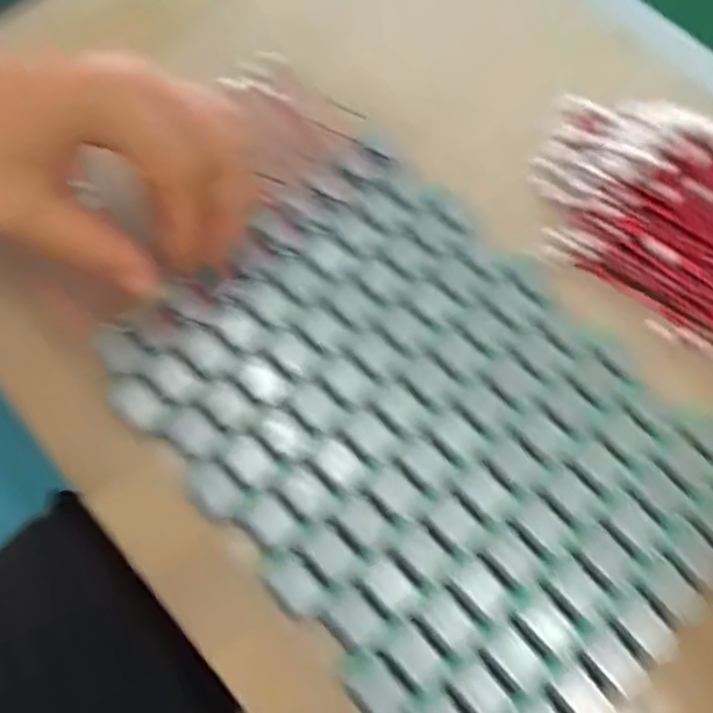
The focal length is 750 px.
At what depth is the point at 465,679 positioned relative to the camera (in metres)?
0.313

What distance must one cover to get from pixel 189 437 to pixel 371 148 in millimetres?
179

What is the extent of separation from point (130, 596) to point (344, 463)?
0.906ft

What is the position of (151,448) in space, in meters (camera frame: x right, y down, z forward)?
(-0.095, 0.042, 0.352)

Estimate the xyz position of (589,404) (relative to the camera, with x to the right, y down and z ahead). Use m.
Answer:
(0.109, 0.021, 0.355)

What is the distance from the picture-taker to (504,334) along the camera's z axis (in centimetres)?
36.9

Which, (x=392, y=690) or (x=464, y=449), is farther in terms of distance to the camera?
(x=464, y=449)

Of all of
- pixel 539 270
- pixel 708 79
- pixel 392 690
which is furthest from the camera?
pixel 708 79

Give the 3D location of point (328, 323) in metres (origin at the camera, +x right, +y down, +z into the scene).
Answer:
(-0.013, -0.017, 0.367)

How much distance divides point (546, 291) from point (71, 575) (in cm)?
37.5

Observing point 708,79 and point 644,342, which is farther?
point 708,79

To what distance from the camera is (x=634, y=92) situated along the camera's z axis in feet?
1.491

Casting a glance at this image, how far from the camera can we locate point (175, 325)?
1.203 ft

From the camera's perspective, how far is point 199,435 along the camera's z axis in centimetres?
34.9

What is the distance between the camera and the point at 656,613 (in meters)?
0.323

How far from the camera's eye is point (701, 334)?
379 mm

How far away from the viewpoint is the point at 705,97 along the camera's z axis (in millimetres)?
446

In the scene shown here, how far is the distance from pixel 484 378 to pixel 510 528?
0.230ft

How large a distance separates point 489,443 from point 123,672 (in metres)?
0.347

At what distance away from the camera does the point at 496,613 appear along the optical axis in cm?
32.2

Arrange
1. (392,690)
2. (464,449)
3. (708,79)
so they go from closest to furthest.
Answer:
(392,690)
(464,449)
(708,79)

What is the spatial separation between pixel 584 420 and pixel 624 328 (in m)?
0.055

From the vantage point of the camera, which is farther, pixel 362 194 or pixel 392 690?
pixel 362 194
